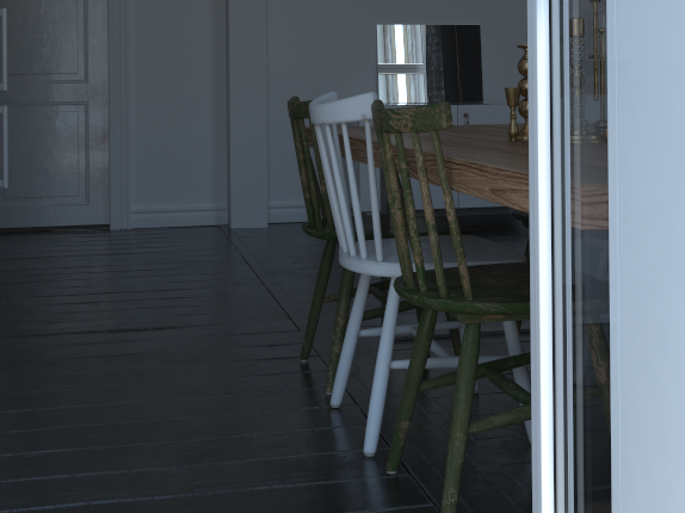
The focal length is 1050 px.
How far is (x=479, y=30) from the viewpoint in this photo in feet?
22.0

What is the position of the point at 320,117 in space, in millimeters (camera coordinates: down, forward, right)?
(-333, 2520, -53)

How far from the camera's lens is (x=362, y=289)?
2814 mm

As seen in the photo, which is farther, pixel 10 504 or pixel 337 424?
pixel 337 424

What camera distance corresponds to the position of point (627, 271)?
1388 cm

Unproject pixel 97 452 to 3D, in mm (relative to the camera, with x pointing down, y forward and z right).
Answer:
(453, 2582, -576)

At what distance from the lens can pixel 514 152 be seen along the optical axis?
7.24 feet

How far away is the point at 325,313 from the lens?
13.2 ft

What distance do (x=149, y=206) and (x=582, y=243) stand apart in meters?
7.65

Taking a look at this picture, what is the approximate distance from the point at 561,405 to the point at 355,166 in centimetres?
197

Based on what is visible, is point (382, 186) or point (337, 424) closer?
point (337, 424)

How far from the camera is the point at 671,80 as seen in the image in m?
14.3

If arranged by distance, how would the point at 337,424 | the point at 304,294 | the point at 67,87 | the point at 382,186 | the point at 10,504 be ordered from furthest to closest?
1. the point at 67,87
2. the point at 304,294
3. the point at 382,186
4. the point at 337,424
5. the point at 10,504

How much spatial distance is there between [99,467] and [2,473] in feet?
0.69

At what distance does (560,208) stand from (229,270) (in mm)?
2740

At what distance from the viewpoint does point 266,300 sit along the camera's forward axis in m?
4.30

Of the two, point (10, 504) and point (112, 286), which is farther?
point (112, 286)

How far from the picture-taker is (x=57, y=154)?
6.32 m

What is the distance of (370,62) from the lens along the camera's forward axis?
6.59 m

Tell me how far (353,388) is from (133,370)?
0.70m

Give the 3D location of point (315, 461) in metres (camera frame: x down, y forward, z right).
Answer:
(0.46, 2.51, -0.06)

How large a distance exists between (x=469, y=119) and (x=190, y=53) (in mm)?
1750

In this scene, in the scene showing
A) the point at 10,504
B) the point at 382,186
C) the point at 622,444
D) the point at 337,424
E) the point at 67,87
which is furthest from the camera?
the point at 622,444
